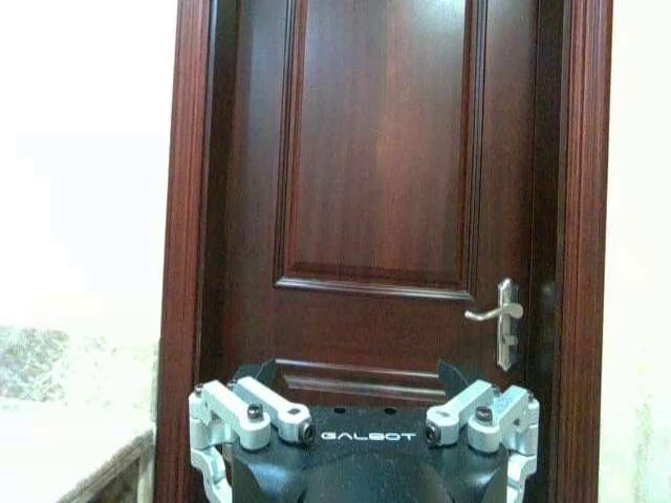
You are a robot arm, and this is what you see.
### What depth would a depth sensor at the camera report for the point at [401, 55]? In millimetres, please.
745 mm.

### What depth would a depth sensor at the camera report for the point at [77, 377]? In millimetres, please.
639 mm.

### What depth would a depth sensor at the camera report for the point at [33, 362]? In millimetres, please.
643 mm.

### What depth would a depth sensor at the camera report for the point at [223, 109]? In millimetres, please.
712 mm.

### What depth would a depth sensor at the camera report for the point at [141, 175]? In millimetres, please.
664 mm.

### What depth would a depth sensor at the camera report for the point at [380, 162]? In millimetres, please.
741 mm.

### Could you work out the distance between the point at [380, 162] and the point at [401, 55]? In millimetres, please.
186 mm.

